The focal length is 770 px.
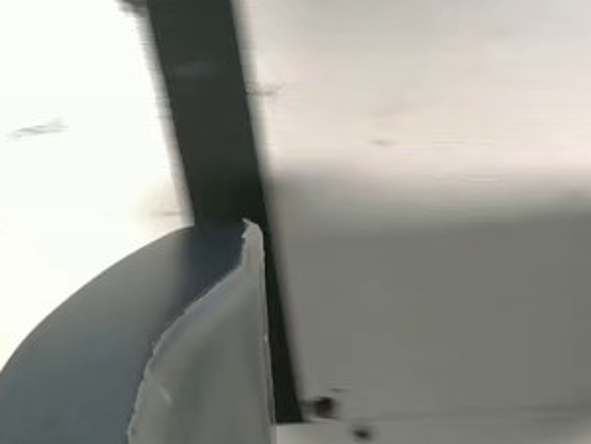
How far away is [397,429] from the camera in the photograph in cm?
21.1

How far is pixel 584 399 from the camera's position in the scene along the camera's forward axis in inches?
8.04

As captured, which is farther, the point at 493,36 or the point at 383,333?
the point at 383,333

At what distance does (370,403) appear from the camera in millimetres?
207

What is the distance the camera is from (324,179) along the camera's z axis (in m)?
0.17

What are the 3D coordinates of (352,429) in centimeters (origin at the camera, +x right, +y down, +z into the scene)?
(1.6, 5.8, 21.1)

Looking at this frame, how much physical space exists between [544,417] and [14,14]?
0.541 feet

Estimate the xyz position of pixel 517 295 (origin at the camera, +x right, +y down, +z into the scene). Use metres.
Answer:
(0.054, 0.018, 0.189)

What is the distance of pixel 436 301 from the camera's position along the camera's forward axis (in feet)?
0.62

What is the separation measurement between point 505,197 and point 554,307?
0.03 meters

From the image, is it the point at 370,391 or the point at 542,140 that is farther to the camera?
the point at 370,391

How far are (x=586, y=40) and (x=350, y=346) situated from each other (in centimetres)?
8.9

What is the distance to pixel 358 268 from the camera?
18.6 centimetres

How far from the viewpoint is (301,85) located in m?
0.17

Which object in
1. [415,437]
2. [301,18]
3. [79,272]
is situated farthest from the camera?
[415,437]

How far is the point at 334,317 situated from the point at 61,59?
88 mm

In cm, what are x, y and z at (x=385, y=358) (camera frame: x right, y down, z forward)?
(2.3, 3.6, 19.9)

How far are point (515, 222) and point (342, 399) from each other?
6.6 centimetres

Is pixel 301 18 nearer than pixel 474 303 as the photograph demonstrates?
Yes

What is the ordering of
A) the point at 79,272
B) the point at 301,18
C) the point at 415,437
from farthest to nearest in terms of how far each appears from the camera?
the point at 415,437 > the point at 79,272 > the point at 301,18

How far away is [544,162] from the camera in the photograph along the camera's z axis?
172 mm

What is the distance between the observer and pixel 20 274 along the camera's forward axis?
0.19 metres
